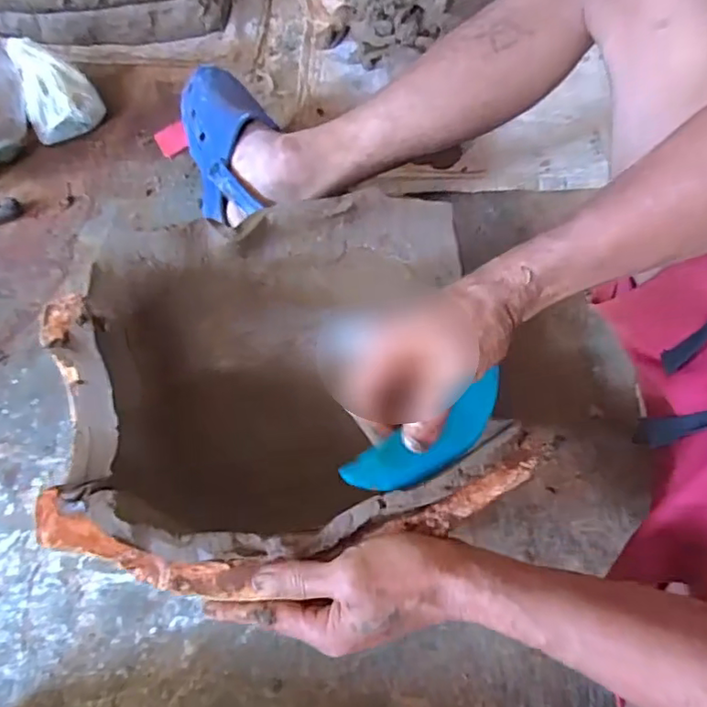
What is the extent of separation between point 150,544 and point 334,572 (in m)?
0.119

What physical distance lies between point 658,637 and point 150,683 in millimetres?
384

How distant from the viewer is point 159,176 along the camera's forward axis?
0.741 meters

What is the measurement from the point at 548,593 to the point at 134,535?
9.75 inches

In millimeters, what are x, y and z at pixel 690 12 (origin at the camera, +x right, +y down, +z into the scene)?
(283, -285, 498)

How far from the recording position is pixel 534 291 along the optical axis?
372 millimetres

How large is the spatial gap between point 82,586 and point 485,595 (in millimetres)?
364

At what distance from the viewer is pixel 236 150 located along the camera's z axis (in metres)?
0.613

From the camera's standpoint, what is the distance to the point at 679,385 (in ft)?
1.487

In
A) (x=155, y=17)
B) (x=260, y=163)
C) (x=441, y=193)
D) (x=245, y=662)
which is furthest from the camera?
(x=155, y=17)

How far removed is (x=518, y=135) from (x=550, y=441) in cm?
40.1

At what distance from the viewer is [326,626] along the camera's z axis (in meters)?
0.341

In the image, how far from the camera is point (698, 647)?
29.3 centimetres

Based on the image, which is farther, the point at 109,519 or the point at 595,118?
the point at 595,118

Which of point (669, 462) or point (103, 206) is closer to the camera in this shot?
point (669, 462)

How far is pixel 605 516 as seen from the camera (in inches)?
20.22

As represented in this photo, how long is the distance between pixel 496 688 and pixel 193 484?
291 mm

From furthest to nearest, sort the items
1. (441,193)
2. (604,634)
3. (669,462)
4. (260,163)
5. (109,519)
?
1. (441,193)
2. (260,163)
3. (669,462)
4. (109,519)
5. (604,634)

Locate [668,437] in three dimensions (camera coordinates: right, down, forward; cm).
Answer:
(23.9, 6.4, 43.9)

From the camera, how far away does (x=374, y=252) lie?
1.607ft

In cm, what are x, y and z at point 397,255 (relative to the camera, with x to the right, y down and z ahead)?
(3.7, -8.1, 48.9)

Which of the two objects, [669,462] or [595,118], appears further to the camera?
[595,118]

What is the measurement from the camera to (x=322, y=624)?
0.343 metres
